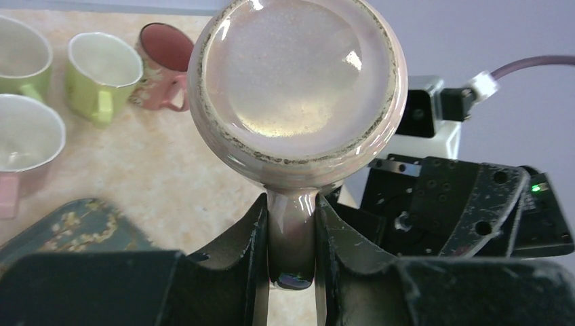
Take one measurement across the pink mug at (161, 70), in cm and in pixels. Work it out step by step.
Actual span ≈ 13.6 cm
Edges: (158, 109), (165, 24)
Apparent span = √((165 - 158)² + (109 - 24)²) = 85 px
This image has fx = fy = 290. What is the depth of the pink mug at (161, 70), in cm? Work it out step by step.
Depth = focal length · actual span / apparent span = 290 · 13.6 / 85 = 46.4 cm
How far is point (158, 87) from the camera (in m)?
0.451
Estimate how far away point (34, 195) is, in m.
0.361
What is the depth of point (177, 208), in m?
0.468
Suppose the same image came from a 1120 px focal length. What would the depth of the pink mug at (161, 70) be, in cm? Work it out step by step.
Depth = focal length · actual span / apparent span = 1120 · 13.6 / 85 = 179.2 cm
